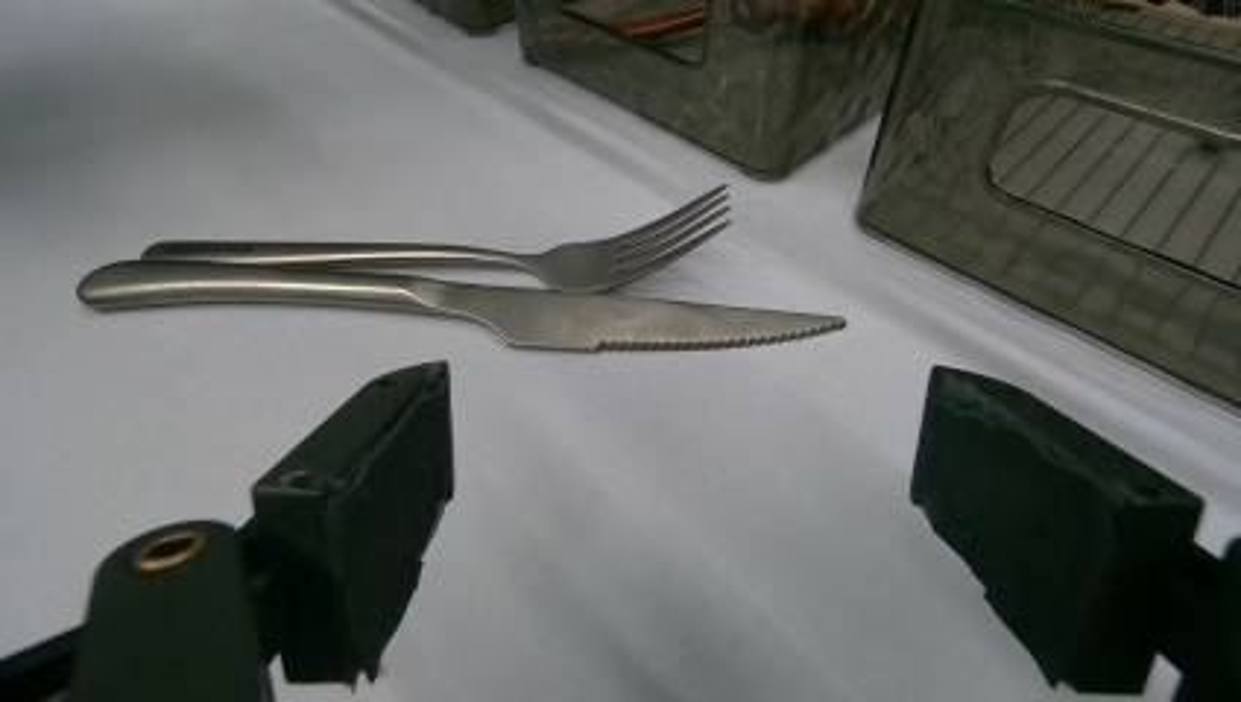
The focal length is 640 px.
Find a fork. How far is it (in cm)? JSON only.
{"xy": [586, 267], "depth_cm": 19.8}
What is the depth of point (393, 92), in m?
0.28
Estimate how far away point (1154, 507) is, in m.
0.06
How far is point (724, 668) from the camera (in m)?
0.12
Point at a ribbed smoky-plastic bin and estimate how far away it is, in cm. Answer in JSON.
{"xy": [756, 74], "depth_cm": 20.5}
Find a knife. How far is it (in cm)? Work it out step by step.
Location: (537, 317)
Edges: (87, 277), (793, 341)
Size in pixels = sqrt((793 - 87)^2 + (341 - 277)^2) = 709 px
Real size: about 21.6 cm
Depth = focal length * real size / size in pixels = 640 * 21.6 / 709 = 19.5 cm
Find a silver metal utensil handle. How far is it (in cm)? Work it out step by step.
Location: (136, 285)
Edges: (80, 284), (440, 288)
Size in pixels = sqrt((440 - 80)^2 + (288 - 284)^2) = 360 px
Real size: about 11.3 cm
Depth = focal length * real size / size in pixels = 640 * 11.3 / 360 = 20.1 cm
